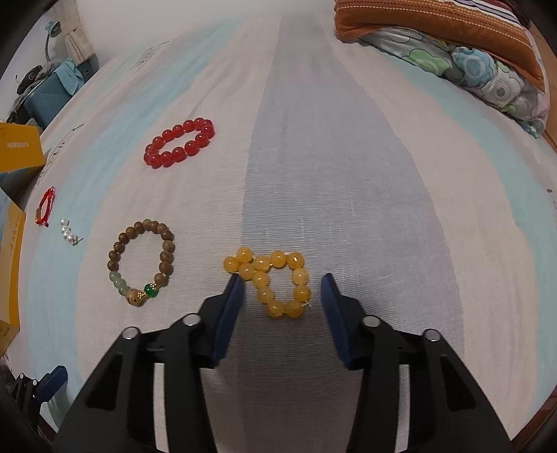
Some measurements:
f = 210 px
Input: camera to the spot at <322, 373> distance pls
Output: 0.10 metres
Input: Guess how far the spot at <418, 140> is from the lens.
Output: 0.19 metres
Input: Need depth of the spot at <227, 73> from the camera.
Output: 0.31 metres
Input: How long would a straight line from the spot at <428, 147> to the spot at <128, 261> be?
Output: 0.30 metres
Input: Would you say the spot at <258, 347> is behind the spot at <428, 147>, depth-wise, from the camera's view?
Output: Nope
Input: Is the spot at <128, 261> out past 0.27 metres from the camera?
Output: Nope
